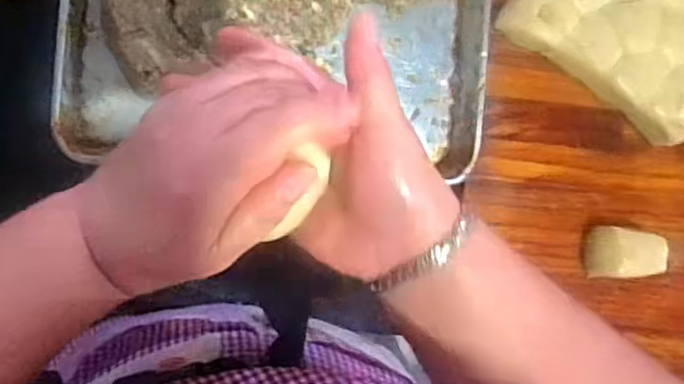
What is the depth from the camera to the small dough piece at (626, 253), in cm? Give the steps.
Edges: (582, 251), (669, 254)
Real size across the line of sight ~ 8.3 cm
Size in the image = sqrt((669 - 582)**2 + (254 - 251)**2) = 87 px
Focal length ~ 650 px
Distance = focal length * real size / size in the image = 650 * 8.3 / 87 = 62.0 cm
